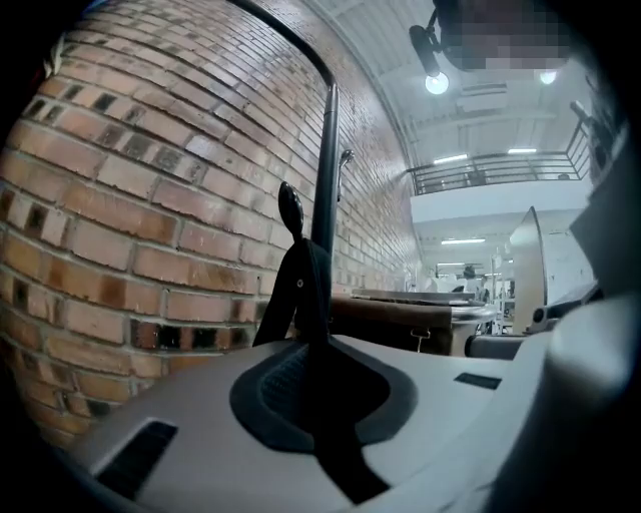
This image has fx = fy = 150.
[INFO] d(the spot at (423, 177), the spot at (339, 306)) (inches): 186.3
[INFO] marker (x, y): not in this picture
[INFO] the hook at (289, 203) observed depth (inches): 4.7
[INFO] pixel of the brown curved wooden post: no brown curved wooden post in this image
